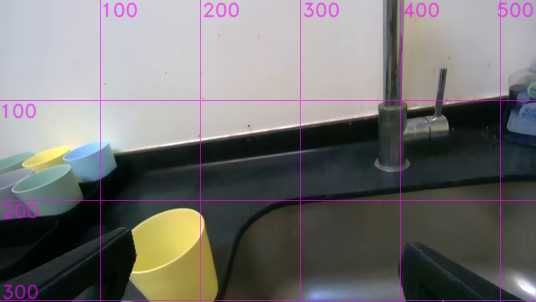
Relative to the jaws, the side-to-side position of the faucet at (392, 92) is 0.163 m right.
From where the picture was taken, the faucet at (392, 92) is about 0.366 m away.
